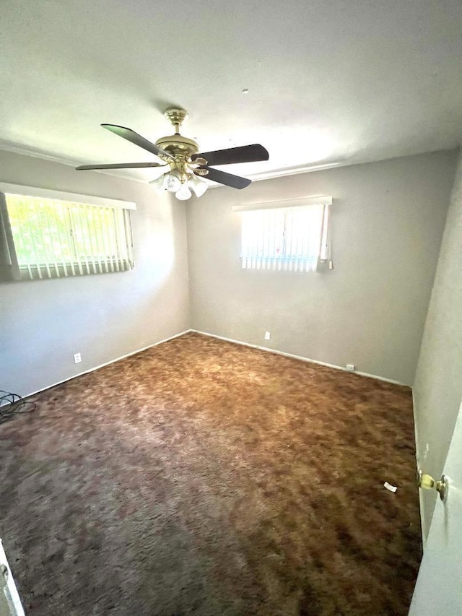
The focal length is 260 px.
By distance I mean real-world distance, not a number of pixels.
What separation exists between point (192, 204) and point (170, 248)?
779 millimetres

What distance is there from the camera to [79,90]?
1.46 m

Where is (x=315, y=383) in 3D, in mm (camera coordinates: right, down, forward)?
(941, 848, 2910)

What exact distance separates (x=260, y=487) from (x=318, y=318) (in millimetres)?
2093

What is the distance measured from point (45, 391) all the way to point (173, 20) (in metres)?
3.20

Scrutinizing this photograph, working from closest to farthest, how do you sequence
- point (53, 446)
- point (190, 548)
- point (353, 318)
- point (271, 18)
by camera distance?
point (271, 18), point (190, 548), point (53, 446), point (353, 318)

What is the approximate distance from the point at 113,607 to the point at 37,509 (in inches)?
30.1

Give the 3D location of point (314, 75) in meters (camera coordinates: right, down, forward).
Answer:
(0.42, -1.17, 1.31)

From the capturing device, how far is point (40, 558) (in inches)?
51.0

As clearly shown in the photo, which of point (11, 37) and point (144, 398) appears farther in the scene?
point (144, 398)

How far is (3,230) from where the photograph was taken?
2.35m

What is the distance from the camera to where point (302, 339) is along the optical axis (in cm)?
345

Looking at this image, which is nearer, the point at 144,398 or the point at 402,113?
the point at 402,113

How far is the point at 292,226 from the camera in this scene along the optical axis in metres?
3.23

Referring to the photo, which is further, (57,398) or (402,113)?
(57,398)

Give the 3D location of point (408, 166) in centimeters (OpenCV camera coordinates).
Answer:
(170, -135, 248)

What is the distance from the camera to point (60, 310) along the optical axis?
2857 mm

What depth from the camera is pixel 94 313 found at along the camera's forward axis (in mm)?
3176

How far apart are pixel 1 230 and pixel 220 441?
267 centimetres

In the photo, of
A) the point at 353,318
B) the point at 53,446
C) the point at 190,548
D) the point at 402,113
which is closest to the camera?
the point at 190,548

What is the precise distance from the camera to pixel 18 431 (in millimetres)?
2188

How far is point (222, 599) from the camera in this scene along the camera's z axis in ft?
3.76

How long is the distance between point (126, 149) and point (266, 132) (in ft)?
4.25
